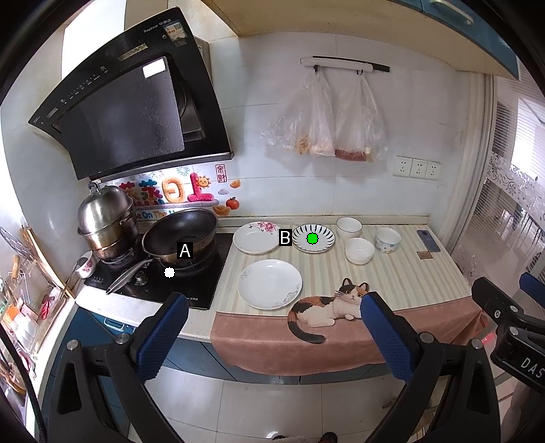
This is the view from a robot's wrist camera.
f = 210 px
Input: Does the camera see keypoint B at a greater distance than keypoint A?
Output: Yes.
